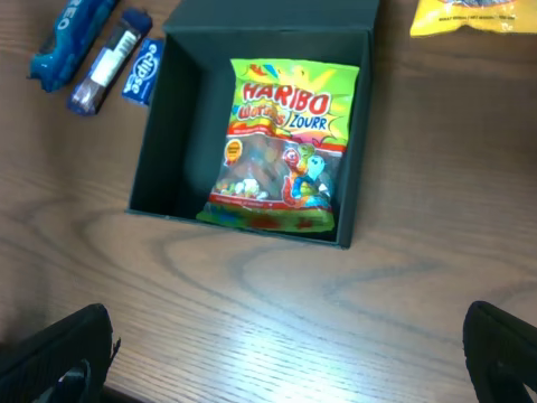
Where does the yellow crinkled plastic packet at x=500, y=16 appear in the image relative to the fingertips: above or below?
Above.
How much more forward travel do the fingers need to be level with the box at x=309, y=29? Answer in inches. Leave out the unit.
10.7
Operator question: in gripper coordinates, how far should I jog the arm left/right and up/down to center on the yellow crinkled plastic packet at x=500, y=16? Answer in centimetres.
right by 19.6 and up by 8.7
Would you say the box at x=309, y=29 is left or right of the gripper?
right
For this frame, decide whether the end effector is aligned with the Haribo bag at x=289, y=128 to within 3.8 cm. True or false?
True.
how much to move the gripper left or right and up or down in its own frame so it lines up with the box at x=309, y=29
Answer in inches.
right by 0.9 and up by 2.9
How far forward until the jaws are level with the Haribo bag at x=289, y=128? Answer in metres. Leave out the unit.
0.292
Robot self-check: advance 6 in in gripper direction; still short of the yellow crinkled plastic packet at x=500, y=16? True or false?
True.
